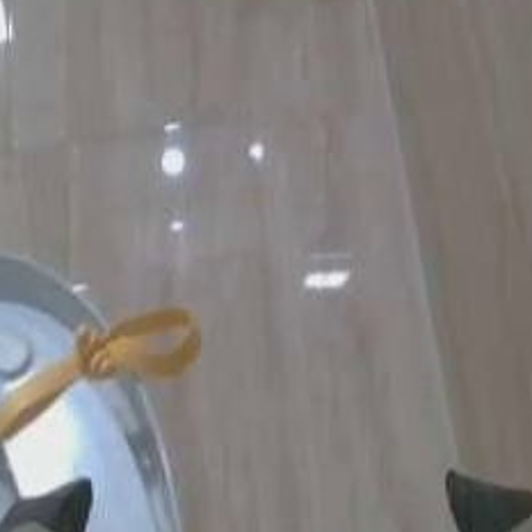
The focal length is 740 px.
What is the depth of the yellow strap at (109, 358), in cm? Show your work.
True size ≈ 14.8 cm
Edge pixels: (3, 398), (198, 325)
Size in the image = √((198 - 3)² + (398 - 325)²) = 208 px
Distance = focal length · true size / size in the image = 740 · 14.8 / 208 = 52.7 cm
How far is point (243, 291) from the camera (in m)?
0.845
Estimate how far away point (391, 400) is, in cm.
80.3
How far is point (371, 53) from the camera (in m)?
0.951
